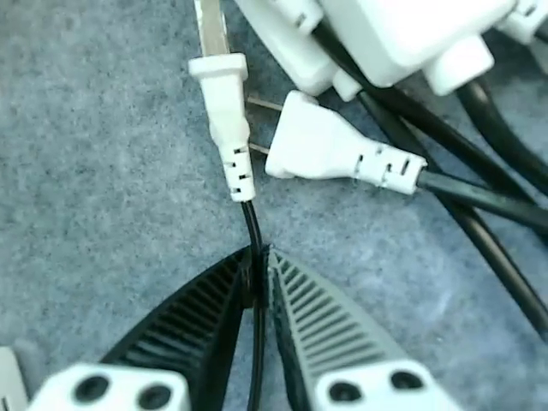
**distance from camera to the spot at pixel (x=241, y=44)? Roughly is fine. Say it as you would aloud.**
One hundred thirty-one millimetres

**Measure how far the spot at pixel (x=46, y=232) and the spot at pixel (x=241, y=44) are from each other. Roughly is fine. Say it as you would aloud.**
One hundred four millimetres

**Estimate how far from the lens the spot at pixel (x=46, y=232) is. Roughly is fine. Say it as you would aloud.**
One hundred fifty-three millimetres

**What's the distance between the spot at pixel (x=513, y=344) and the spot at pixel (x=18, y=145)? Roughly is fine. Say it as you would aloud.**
One hundred eighty-seven millimetres

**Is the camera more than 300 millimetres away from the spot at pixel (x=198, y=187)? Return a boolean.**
False

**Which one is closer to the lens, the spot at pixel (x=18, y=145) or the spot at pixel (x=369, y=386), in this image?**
The spot at pixel (x=369, y=386)

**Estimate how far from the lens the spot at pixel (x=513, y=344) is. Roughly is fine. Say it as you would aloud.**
One hundred twelve millimetres

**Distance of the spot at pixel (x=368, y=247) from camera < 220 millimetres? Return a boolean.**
True

